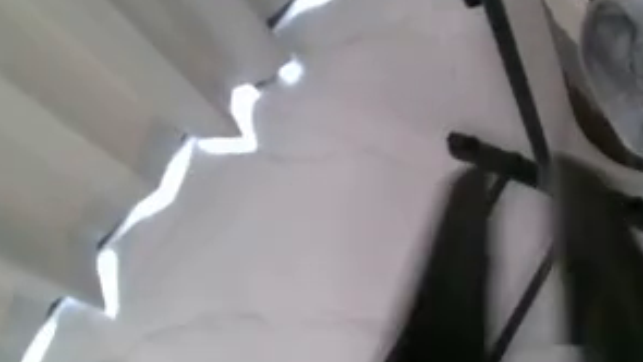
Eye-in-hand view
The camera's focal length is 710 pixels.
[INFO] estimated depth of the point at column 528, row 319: 104.3 cm.
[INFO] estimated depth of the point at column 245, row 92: 151.7 cm.
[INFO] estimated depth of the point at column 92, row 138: 135.4 cm.
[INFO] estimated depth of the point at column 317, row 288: 122.5 cm.
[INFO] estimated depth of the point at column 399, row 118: 133.0 cm.
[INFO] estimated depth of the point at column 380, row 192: 126.7 cm.
